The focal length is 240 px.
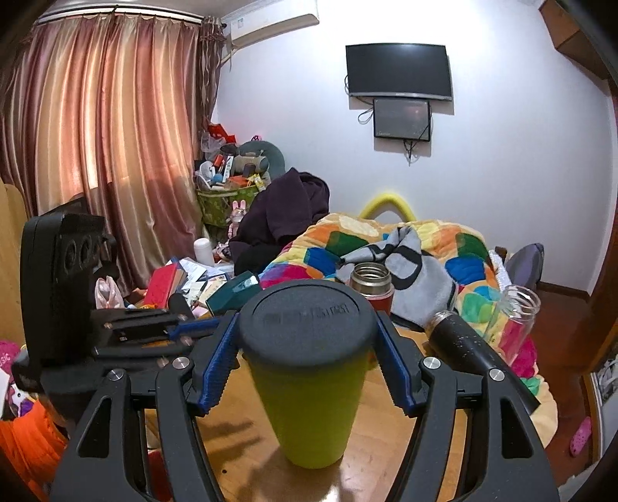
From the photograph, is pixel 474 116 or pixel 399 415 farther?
pixel 474 116

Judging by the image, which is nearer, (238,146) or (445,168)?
(445,168)

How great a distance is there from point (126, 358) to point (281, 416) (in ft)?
0.302

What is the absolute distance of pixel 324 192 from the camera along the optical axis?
3.725 ft

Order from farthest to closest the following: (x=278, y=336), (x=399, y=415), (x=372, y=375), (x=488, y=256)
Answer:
1. (x=488, y=256)
2. (x=372, y=375)
3. (x=399, y=415)
4. (x=278, y=336)

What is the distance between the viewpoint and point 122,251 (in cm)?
143.4

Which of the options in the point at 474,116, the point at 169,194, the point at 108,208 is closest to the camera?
the point at 474,116

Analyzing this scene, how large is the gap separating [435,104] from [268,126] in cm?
138.8

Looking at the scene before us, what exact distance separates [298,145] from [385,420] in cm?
196.9

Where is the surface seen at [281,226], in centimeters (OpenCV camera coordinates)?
(-9.3, -13.0, 103.0)

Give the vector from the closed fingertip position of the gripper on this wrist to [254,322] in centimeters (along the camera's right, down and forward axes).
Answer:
(-2.3, -0.7, -2.6)

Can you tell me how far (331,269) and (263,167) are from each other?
1356 mm

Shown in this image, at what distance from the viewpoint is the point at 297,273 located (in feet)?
2.347

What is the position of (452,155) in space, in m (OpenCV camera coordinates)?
(1.036, -0.707, 1.315)

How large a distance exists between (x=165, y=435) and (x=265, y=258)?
833mm

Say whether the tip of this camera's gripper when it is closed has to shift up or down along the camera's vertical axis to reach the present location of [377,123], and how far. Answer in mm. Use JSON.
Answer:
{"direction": "up", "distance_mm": 964}

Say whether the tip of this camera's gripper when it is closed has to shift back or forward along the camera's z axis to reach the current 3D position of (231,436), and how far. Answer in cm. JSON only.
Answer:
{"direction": "forward", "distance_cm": 6.2}

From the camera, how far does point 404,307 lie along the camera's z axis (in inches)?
18.30

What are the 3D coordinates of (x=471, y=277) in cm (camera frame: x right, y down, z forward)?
(53.9, 6.8, 62.5)

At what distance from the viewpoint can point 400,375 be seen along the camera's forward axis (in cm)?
7.2

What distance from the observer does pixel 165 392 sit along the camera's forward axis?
58 millimetres

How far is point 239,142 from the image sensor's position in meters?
2.063

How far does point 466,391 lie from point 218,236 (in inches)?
82.81

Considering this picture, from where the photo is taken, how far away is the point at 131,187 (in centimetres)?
138.4

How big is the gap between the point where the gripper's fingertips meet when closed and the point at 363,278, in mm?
153

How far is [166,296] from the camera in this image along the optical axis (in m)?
0.758

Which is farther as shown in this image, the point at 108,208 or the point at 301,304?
the point at 108,208
